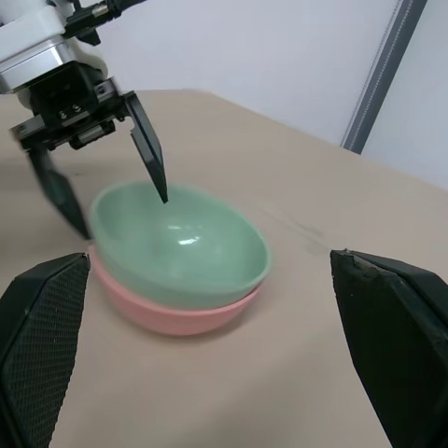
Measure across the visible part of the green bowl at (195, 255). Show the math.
Real span ≈ 13.1 cm
Endpoints: (92, 204), (256, 286)
Apparent span = √((256 - 92)² + (286 - 204)²) = 183 px
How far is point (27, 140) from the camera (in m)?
0.24
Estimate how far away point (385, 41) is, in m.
0.87
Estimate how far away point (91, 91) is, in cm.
22.3
